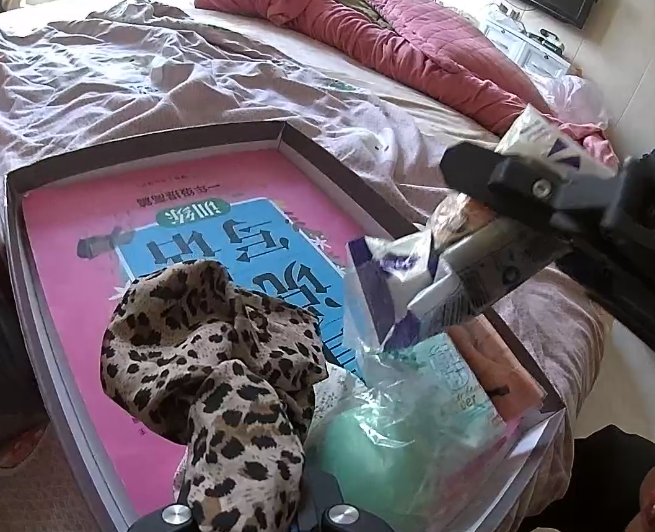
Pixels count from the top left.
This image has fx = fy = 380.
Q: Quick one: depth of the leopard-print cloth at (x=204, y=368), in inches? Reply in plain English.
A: Along the camera's viewing axis, the leopard-print cloth at (x=204, y=368) is 3.6 in out.
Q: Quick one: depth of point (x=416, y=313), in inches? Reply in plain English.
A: Along the camera's viewing axis, point (x=416, y=313) is 4.6 in out.
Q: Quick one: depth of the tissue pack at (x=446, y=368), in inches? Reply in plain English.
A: Along the camera's viewing axis, the tissue pack at (x=446, y=368) is 6.6 in out.
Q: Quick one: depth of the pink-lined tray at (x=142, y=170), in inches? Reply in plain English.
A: Along the camera's viewing axis, the pink-lined tray at (x=142, y=170) is 9.6 in out.
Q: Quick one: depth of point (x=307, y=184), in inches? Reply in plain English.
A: Along the camera's viewing axis, point (x=307, y=184) is 11.7 in out.
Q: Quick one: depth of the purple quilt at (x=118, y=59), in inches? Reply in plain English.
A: Along the camera's viewing axis, the purple quilt at (x=118, y=59) is 17.5 in out.
